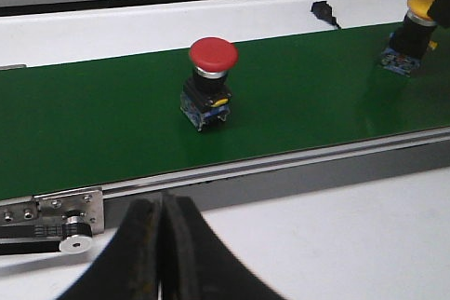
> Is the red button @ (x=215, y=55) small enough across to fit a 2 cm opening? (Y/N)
N
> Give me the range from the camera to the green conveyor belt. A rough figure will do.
40 cm
